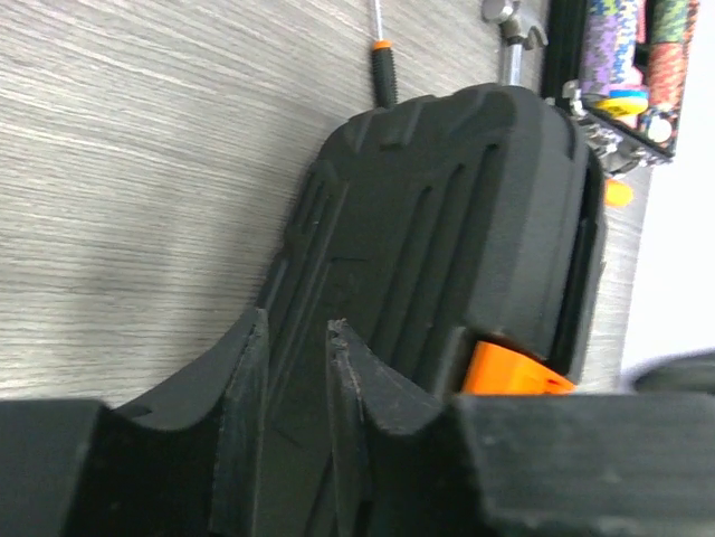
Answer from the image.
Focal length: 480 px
> Sweeping the smaller screwdriver seen at (382, 53) closer to the hammer seen at (523, 36): fingers go on which side of the smaller screwdriver seen at (382, 53), right or left, in the camera view?
left
> Knock the smaller screwdriver seen at (382, 53) into the hammer seen at (523, 36): which way does the hammer seen at (523, 36) go on camera, right or left?
right
